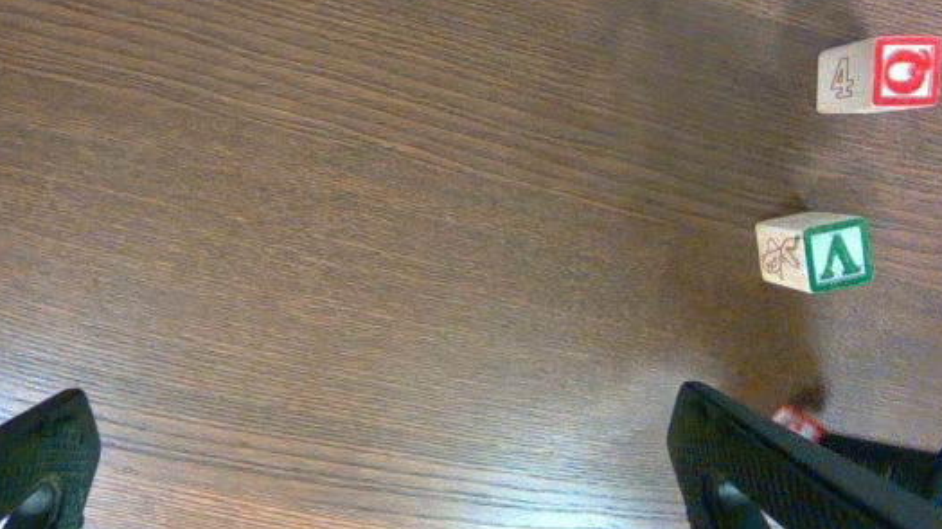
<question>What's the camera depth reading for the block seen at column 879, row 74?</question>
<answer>About 24.9 cm from the camera.</answer>
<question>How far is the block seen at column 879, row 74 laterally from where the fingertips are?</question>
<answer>From here, 21.2 cm to the right.</answer>
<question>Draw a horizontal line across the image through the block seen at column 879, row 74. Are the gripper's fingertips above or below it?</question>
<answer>The gripper's fingertips appear below the block seen at column 879, row 74 in the image.</answer>
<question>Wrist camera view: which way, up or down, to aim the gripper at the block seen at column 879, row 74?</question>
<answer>Up, in the image.</answer>
